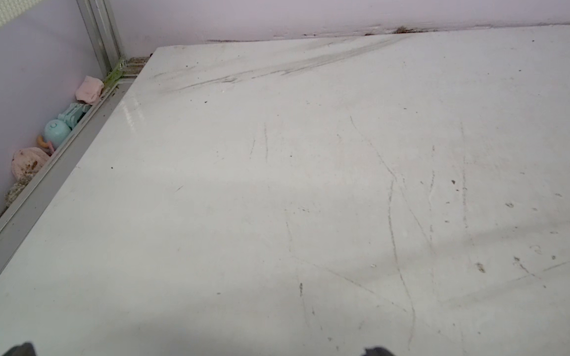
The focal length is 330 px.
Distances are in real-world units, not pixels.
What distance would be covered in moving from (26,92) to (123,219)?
0.681 ft

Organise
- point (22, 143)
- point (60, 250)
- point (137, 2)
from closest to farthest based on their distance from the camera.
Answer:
point (60, 250), point (22, 143), point (137, 2)

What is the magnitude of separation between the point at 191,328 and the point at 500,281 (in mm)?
168

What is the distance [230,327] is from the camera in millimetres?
183

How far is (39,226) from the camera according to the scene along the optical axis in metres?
0.23

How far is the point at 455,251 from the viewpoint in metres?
0.22

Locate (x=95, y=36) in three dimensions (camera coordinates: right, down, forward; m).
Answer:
(-0.257, -0.182, 0.407)

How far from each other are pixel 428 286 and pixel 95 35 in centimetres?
45.2

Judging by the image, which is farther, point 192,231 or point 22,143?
point 22,143

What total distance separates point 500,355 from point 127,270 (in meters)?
0.20

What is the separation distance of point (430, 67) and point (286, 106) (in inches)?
5.69

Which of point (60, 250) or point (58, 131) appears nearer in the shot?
point (60, 250)

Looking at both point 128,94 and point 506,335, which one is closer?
point 506,335

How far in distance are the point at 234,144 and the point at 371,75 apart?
0.16 meters

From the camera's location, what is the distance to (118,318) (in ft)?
0.60

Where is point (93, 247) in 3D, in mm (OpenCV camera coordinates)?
(-137, 47, 215)

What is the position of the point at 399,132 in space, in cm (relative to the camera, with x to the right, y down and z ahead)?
(8.6, -3.4, 30.0)

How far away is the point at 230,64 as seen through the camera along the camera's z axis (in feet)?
1.28

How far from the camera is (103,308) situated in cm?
18.5

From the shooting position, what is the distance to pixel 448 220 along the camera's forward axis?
0.782 feet

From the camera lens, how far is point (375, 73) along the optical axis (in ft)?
1.19

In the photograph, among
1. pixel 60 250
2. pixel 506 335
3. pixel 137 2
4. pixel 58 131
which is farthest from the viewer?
pixel 137 2

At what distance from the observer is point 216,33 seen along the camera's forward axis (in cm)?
43.3
